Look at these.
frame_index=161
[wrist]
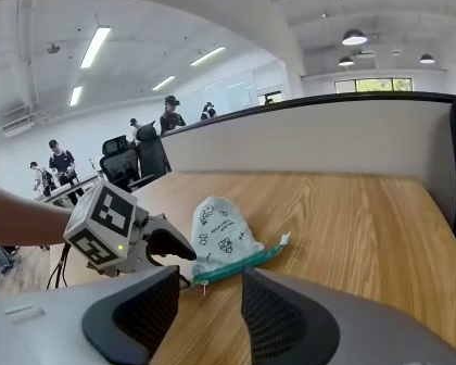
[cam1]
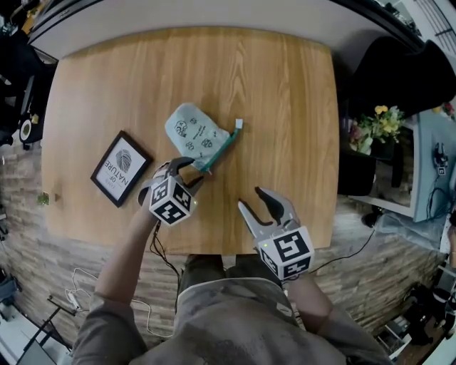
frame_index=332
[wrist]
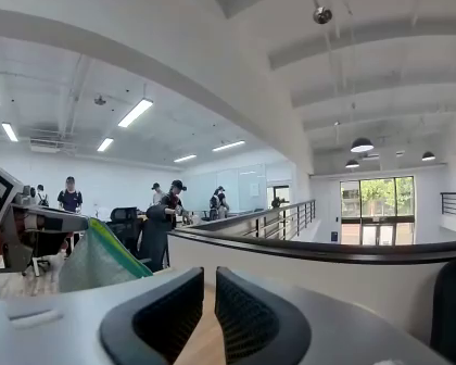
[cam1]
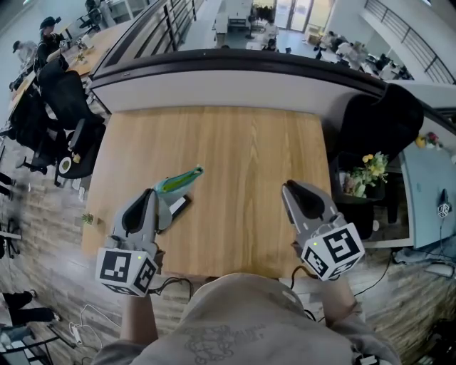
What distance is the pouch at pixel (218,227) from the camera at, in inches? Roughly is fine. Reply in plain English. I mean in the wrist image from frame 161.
13 in.

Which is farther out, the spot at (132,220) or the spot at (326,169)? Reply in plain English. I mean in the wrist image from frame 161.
The spot at (326,169) is deeper.

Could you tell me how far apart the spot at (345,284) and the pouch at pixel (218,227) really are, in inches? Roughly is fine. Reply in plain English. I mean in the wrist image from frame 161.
Around 10 in, point to point.

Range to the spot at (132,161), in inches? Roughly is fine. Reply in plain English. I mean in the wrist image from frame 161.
The camera is 70 in from the spot at (132,161).

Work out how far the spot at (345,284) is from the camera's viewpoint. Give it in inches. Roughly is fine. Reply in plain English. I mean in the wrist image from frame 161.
About 8 in.

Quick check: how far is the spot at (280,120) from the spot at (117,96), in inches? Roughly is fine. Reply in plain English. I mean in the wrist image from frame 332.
138 in

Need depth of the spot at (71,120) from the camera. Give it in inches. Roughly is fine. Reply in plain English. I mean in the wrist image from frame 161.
It's about 140 in away.

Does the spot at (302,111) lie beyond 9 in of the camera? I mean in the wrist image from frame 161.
yes

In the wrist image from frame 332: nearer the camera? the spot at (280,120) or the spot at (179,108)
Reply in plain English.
Closer: the spot at (280,120)

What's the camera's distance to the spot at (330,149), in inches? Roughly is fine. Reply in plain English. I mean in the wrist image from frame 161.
Around 21 in.

